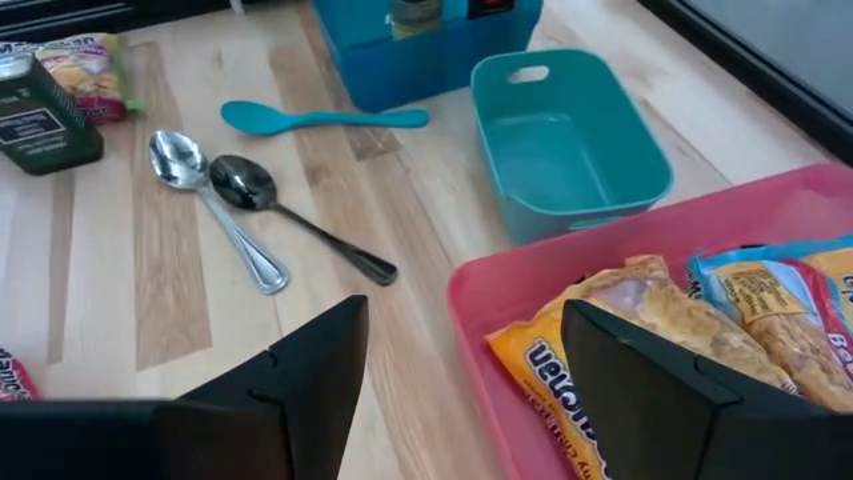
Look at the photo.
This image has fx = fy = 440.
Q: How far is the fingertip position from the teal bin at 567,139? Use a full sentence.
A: Measured at the fingertips, my distance to the teal bin at 567,139 is 29.2 cm.
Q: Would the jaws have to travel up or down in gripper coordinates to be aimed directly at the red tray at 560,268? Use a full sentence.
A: For pointing at the red tray at 560,268, the required vertical shift in the end effector's frame is down.
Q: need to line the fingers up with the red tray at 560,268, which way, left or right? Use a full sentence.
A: To bring the tool in line with the red tray at 560,268, nudge it right.
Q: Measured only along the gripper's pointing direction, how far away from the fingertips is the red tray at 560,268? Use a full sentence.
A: The gripper's remaining advance to be level with the red tray at 560,268 is 13.6 cm.
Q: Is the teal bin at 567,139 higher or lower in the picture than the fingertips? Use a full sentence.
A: In the picture, the teal bin at 567,139 appears higher than the fingertips.
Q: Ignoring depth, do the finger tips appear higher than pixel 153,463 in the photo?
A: Yes.
